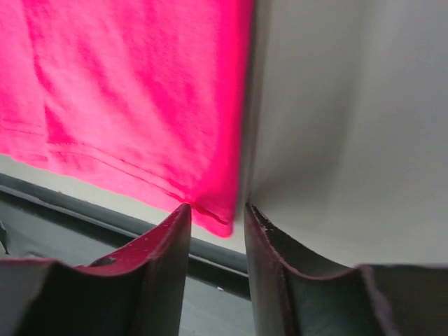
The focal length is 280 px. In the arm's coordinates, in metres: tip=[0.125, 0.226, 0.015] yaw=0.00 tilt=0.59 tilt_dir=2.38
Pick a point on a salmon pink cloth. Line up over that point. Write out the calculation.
Salmon pink cloth: pixel (122, 90)
Spot straight below the gripper: (218, 206)
Offset right in the image ≈ -0.056 m
Offset up in the image ≈ 0.057 m
Image right, in the arm's axes = (cos(yaw), sin(yaw)) = (cos(0.00), sin(0.00)) = (1.000, 0.000)
Image up, in the arm's axes = (-sin(yaw), cos(yaw)) = (0.000, 1.000)
Move = offset right × image right + offset up × image up = -0.056 × (1.000, 0.000) + 0.057 × (0.000, 1.000) = (-0.056, 0.057) m
Target = tip + move = (0.125, 0.226) + (-0.056, 0.057) = (0.069, 0.283) m
Length of the move = √((-0.056)² + 0.057²) = 0.080 m
Lined up already (within 0.02 m)? 0.080 ≥ 0.02, so no
